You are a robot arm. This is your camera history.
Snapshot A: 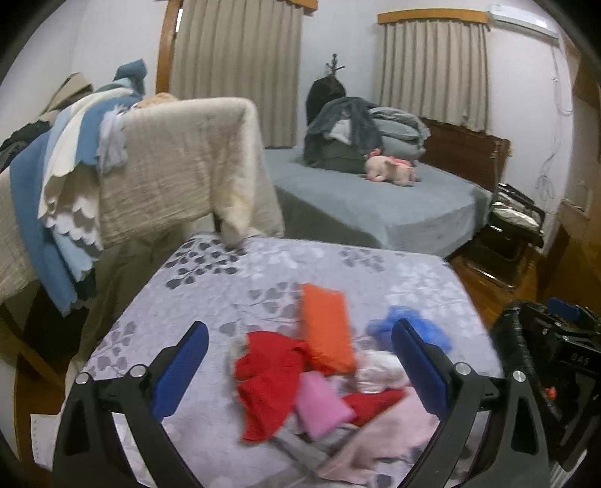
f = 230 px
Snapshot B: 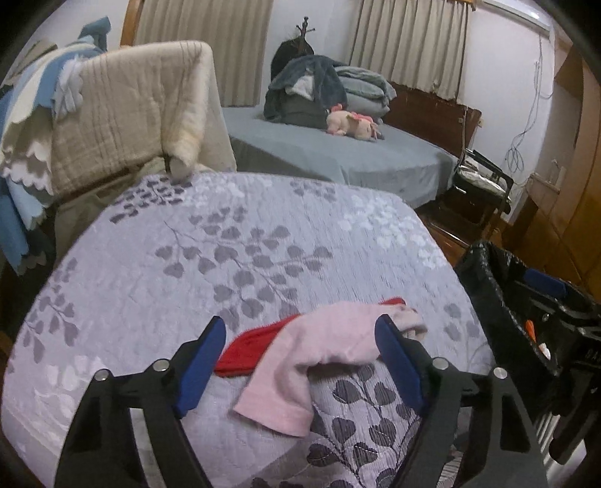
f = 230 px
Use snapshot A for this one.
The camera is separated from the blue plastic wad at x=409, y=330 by 96 mm.
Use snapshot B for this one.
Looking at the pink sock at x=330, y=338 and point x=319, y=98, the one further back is point x=319, y=98.
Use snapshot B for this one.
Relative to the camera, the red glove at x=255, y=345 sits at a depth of 164 mm.
